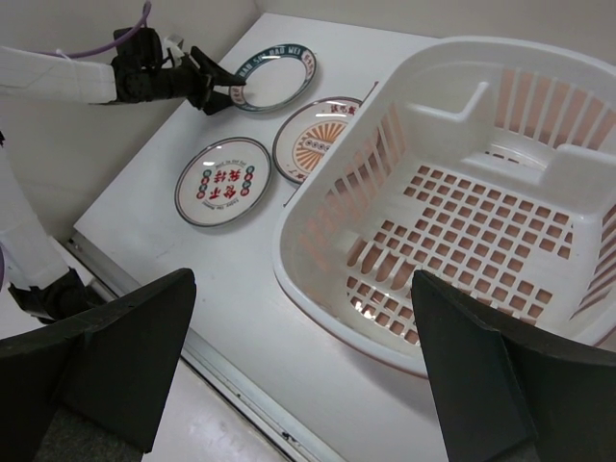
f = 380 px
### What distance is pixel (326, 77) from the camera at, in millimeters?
Roughly 766 millimeters.

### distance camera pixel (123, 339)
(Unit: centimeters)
Roughly 9.5 centimeters.

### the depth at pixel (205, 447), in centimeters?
Roughly 49.3 centimeters.

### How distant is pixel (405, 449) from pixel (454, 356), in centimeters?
Roughly 39.9 centimeters.

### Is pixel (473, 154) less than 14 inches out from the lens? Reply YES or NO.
NO.

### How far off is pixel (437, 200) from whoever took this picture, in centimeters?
Roughly 55.6 centimeters.

